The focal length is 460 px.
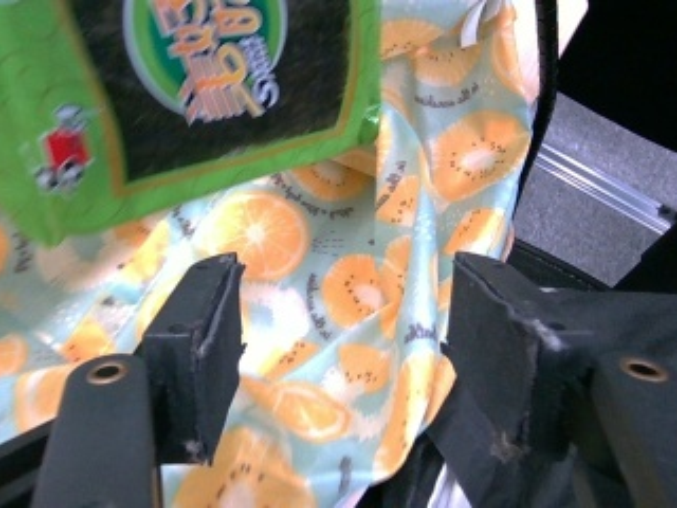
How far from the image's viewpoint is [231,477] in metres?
0.13

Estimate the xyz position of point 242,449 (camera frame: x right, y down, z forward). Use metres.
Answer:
(-0.027, 0.055, 0.127)

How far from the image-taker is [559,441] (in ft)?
0.25

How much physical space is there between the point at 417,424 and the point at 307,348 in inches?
3.08

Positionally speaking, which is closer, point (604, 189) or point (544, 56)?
point (544, 56)

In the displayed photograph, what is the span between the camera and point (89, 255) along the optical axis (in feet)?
0.70

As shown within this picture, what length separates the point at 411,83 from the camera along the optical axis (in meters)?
0.25

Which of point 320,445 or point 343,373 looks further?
point 343,373

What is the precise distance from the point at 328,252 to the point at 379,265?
0.091 feet

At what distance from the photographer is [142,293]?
211 millimetres

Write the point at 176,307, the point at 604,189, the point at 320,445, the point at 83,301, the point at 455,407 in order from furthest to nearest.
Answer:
the point at 604,189 > the point at 455,407 > the point at 83,301 > the point at 320,445 > the point at 176,307

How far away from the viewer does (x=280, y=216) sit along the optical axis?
0.25 metres

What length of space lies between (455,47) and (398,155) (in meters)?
0.07

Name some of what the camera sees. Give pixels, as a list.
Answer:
- packet (180, 85)

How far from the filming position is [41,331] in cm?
19.3

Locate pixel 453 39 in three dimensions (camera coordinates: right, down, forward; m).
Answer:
(0.061, -0.114, 0.247)

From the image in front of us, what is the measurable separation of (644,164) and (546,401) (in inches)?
69.49

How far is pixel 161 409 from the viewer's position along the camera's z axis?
66 millimetres
